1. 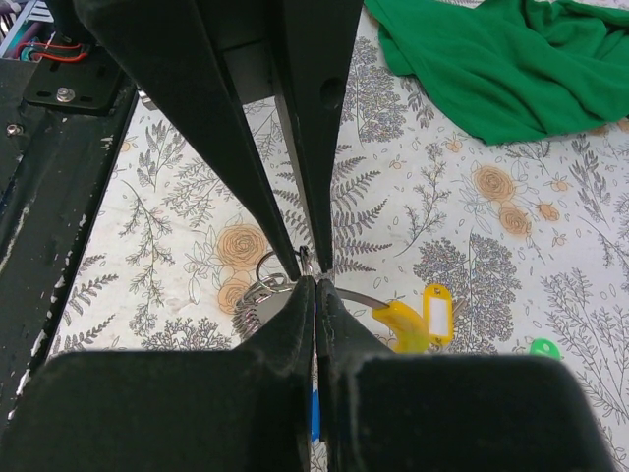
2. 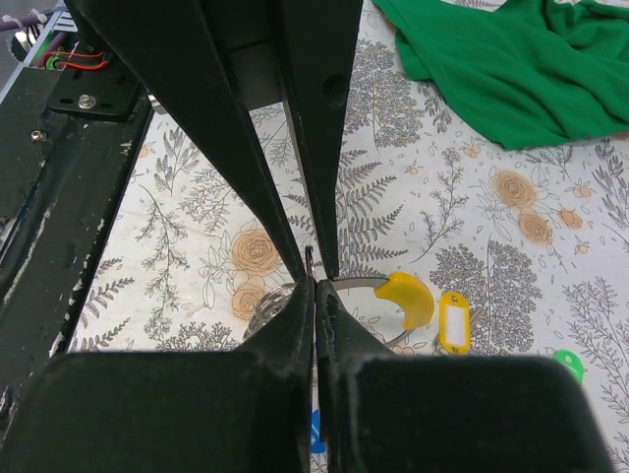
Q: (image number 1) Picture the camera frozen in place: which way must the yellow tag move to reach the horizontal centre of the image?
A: left
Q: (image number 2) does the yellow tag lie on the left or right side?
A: right
